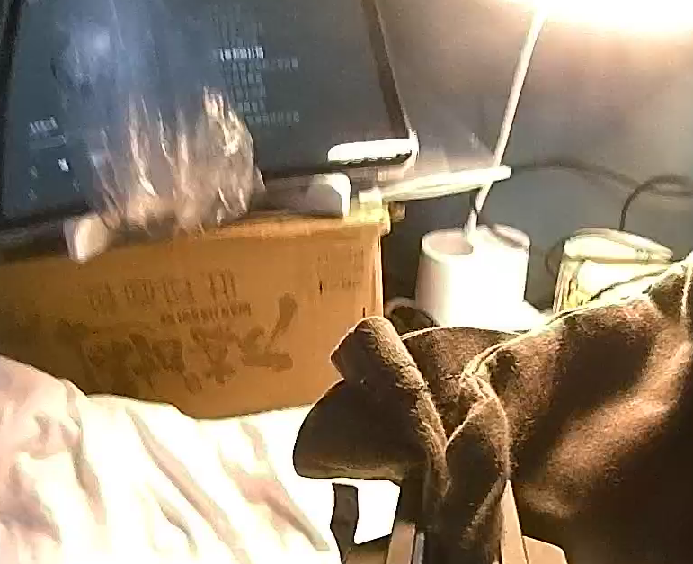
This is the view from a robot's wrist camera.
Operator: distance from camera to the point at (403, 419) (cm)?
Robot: Close to 10.3 cm.
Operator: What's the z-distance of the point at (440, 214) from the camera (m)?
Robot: The camera is 0.427 m from the point at (440, 214).
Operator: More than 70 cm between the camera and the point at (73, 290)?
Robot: no
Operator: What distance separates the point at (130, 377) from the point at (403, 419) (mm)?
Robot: Looks like 252 mm.
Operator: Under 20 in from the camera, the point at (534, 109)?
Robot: yes
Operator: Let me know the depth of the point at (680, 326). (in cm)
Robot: Looks like 12.6 cm.
